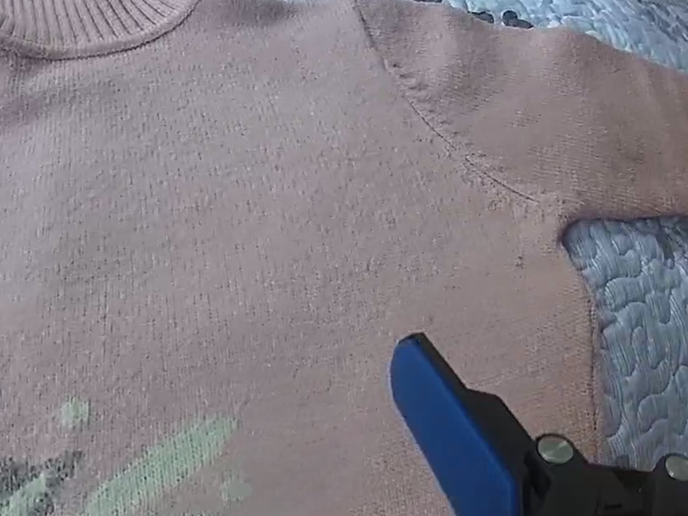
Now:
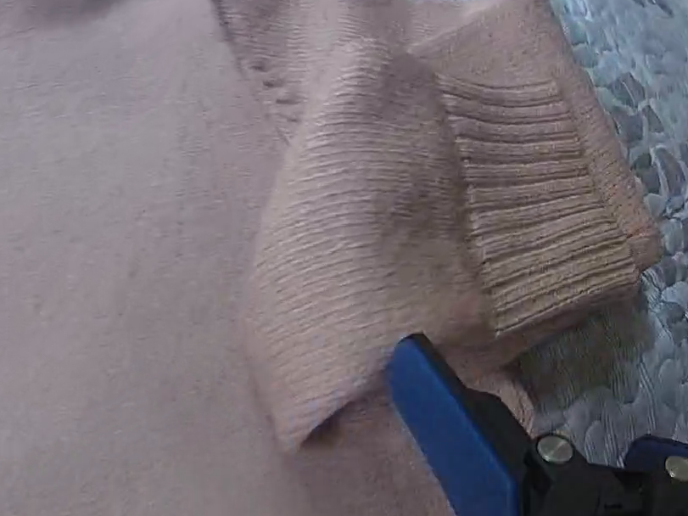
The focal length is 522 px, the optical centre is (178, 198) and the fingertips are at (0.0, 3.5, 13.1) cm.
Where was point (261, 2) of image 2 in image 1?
[393, 22]
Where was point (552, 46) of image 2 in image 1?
[597, 70]
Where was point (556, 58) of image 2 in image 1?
[599, 79]
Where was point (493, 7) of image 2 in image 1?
[552, 37]
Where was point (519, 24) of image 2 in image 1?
[571, 51]
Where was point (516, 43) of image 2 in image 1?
[568, 66]
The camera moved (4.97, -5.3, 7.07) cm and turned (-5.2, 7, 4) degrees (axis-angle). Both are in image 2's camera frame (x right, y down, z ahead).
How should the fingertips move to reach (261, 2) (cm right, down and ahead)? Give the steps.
Same point in image 1: (393, 22)
Lens distortion: too large to triangulate
Depth ≈ 21.8 cm
Right of the camera ≈ 3.7 cm
Down from the camera ≈ -8.7 cm
From the fingertips = (right, down, depth) − fingertips = (3.7, -8.7, 21.8) − (0.0, 3.5, 13.1) = (3.7, -12.2, 8.7) cm
Would the fingertips close on that exact spot? no
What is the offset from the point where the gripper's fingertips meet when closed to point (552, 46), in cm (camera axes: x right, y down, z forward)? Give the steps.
Same point in image 1: (597, 70)
Lens distortion: too large to triangulate
Depth ≈ 20.1 cm
Right of the camera ≈ 18.5 cm
Down from the camera ≈ -7.5 cm
From the fingertips = (right, down, depth) − fingertips = (18.5, -7.5, 20.1) − (0.0, 3.5, 13.1) = (18.5, -11.0, 7.0) cm
Would the fingertips close on that exact spot? no
